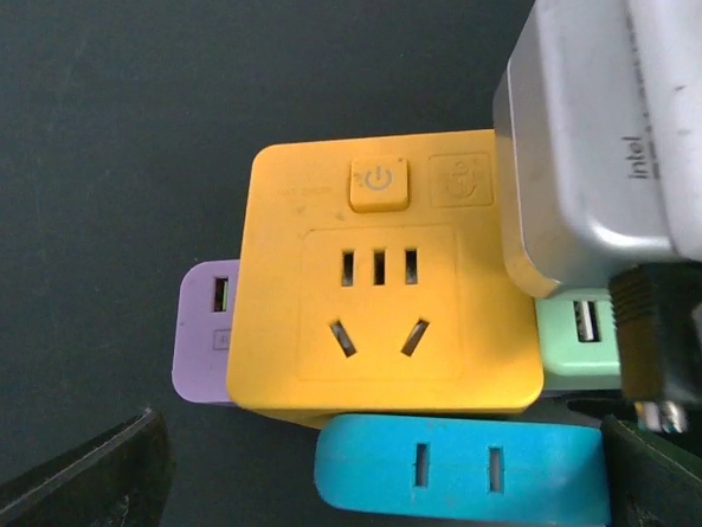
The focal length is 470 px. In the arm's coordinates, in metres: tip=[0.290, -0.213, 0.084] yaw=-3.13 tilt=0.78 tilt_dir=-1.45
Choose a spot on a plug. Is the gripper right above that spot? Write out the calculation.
Plug: pixel (424, 467)
Where the gripper would land: (383, 444)
Offset right in the picture ≈ 0.008 m
Offset up in the picture ≈ -0.004 m
Picture right, in the arm's axes = (cos(yaw), sin(yaw)) = (cos(-3.13), sin(-3.13)) = (-1.000, -0.012)
Picture up, in the arm's axes = (-sin(yaw), cos(yaw)) = (0.012, -1.000)
Move = offset right × picture right + offset up × picture up = 0.008 × (-1.000, -0.012) + (-0.004) × (0.012, -1.000) = (-0.008, 0.004) m
Goal = tip + move = (0.290, -0.213) + (-0.008, 0.004) = (0.282, -0.209) m
Distance to move = √((-0.008)² + 0.004²) = 0.009 m
Lined up (within 0.02 m)? 0.009 < 0.02, so yes
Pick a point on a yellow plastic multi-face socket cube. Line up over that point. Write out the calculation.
Yellow plastic multi-face socket cube: pixel (380, 303)
Where the gripper would land: (383, 444)
Offset right in the picture ≈ 0.000 m
Offset up in the picture ≈ 0.026 m
Picture right, in the arm's axes = (cos(yaw), sin(yaw)) = (cos(-3.13), sin(-3.13)) = (-1.000, -0.012)
Picture up, in the arm's axes = (-sin(yaw), cos(yaw)) = (0.012, -1.000)
Move = offset right × picture right + offset up × picture up = 0.000 × (-1.000, -0.012) + 0.026 × (0.012, -1.000) = (0.000, -0.026) m
Goal = tip + move = (0.290, -0.213) + (0.000, -0.026) = (0.290, -0.239) m
Distance to move = √(0.000² + (-0.026)²) = 0.026 m
Lined up before moving (within 0.02 m)? 0.026 ≥ 0.02, so no
